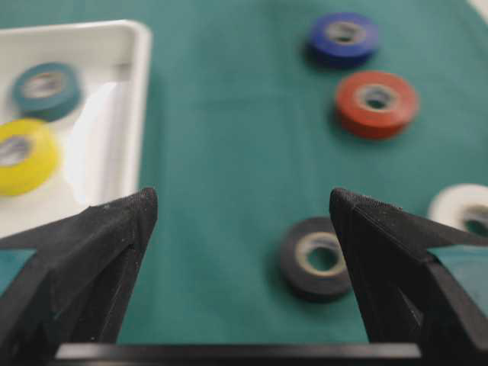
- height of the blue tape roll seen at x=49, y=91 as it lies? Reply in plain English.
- As it sits, the blue tape roll seen at x=49, y=91 is 0.8 in tall.
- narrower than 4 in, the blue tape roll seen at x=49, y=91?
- yes
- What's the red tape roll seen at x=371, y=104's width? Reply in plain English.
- From the image, the width of the red tape roll seen at x=371, y=104 is estimated at 3.1 in.
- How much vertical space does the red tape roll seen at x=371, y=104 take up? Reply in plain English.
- In this pose, the height of the red tape roll seen at x=371, y=104 is 0.8 in.
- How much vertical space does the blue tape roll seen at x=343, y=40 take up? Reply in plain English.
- The blue tape roll seen at x=343, y=40 stands 0.7 in high.
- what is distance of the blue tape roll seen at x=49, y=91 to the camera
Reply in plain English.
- From the viewpoint of this photo, the blue tape roll seen at x=49, y=91 is 19.5 in away.
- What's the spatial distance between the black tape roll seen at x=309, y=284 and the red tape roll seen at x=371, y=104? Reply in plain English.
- Between the black tape roll seen at x=309, y=284 and the red tape roll seen at x=371, y=104, the distance is 8.5 in.
